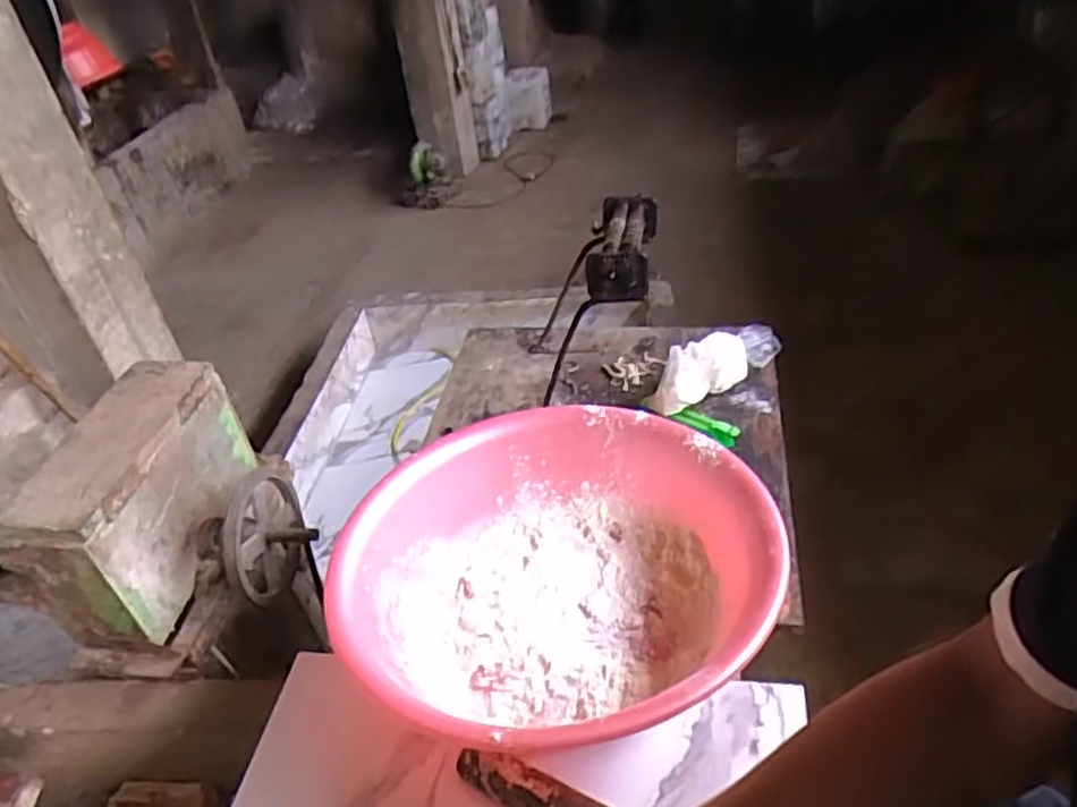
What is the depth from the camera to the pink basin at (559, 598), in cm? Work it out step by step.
Edges: (325, 579), (787, 576)
Real size parallel to the image plane ≈ 45.1 cm
Apparent size = √((787 - 325)² + (579 - 576)²) = 462 px
Focal length ≈ 770 px
Depth = focal length × real size / apparent size = 770 × 45.1 / 462 = 75.2 cm
